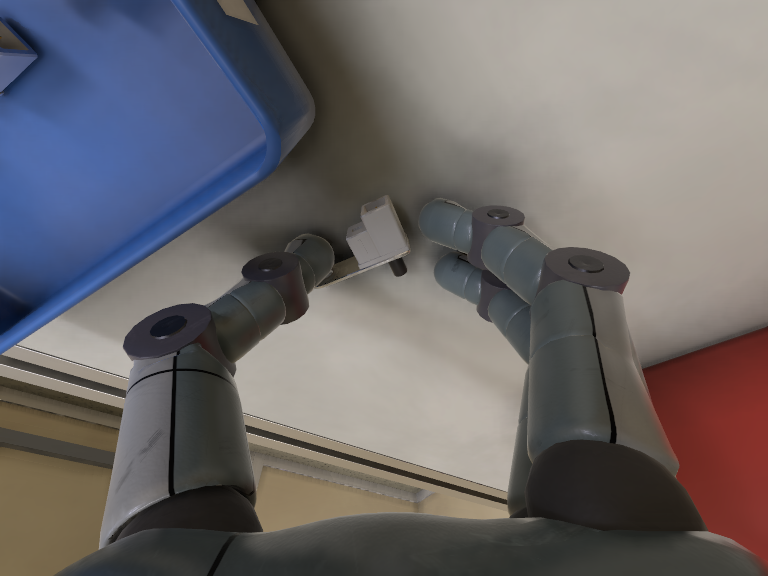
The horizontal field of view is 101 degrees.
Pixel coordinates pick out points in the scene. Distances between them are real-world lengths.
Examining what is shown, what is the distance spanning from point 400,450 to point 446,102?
0.220m

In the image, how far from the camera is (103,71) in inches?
3.69

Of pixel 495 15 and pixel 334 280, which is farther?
pixel 334 280

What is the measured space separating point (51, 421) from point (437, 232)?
65.82 inches

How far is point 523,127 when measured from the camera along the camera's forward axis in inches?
4.34

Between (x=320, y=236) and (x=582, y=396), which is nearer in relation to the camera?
(x=582, y=396)

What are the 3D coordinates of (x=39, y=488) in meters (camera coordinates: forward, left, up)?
(1.019, 1.102, -0.641)

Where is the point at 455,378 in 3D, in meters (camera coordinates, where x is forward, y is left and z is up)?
(0.188, -0.042, -0.053)

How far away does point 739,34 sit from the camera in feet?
0.321

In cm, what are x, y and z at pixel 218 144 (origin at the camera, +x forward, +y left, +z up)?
(10.6, 5.5, 4.8)

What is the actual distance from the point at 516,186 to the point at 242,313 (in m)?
0.107

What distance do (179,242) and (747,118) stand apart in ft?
0.706

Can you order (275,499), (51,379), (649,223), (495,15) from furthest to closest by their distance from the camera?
(275,499) → (51,379) → (649,223) → (495,15)

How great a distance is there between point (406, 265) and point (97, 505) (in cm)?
152.9

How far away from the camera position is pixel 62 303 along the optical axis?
0.078 m

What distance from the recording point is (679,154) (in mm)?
118

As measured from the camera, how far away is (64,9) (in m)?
0.086

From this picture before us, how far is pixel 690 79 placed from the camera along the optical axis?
0.104m

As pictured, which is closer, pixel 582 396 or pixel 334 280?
pixel 582 396

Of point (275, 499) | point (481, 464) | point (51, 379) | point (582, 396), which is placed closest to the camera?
point (582, 396)

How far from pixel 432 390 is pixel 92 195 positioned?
7.17 inches

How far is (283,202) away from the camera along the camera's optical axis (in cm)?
12.2

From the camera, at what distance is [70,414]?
1180mm
